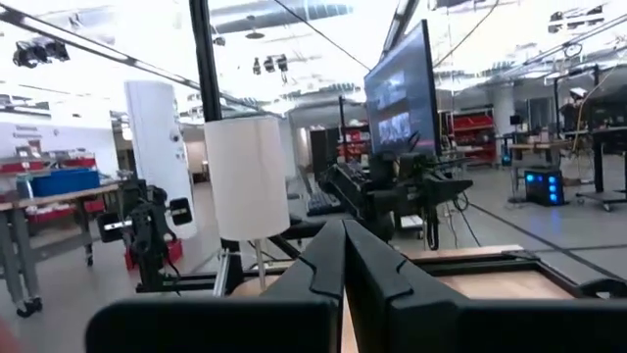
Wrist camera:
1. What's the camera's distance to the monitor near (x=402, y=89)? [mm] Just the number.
1201
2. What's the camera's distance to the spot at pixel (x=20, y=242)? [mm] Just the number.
2876
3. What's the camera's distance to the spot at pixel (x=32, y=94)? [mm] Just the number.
4657
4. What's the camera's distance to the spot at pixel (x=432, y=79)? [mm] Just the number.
997
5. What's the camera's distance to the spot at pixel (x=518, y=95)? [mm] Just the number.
5587
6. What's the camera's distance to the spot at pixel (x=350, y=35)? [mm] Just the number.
4968
